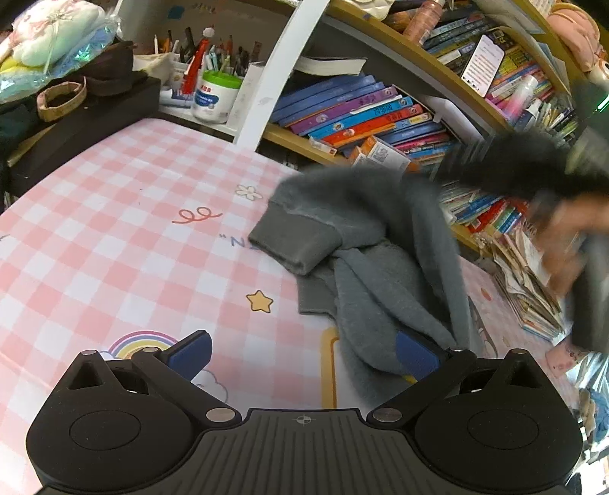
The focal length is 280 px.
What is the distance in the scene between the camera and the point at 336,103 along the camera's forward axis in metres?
0.516

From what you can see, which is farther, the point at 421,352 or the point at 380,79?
the point at 380,79

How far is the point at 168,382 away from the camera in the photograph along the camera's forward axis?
0.231ft

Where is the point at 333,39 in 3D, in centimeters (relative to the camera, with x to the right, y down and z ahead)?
(7.3, -56.9, 55.8)

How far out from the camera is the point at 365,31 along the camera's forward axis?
0.419 metres

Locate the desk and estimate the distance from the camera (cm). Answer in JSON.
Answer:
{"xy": [95, 243], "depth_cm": 20.9}

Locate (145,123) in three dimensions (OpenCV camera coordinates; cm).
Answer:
(-28.6, -25.0, 40.6)

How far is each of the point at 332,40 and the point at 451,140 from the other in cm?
39.4

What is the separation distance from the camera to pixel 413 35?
369mm

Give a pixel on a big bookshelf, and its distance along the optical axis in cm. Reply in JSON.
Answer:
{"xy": [381, 114], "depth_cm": 52.5}

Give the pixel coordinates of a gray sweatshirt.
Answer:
(365, 247)

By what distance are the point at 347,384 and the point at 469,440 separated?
0.655ft

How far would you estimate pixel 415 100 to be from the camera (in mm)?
498

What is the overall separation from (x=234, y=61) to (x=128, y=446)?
71.0 cm

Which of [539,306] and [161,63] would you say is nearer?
[161,63]

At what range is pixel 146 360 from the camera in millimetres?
80

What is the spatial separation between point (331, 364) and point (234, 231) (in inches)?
7.01

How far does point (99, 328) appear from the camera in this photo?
16.4cm

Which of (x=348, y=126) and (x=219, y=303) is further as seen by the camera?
(x=348, y=126)

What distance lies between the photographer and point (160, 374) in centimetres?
7.4
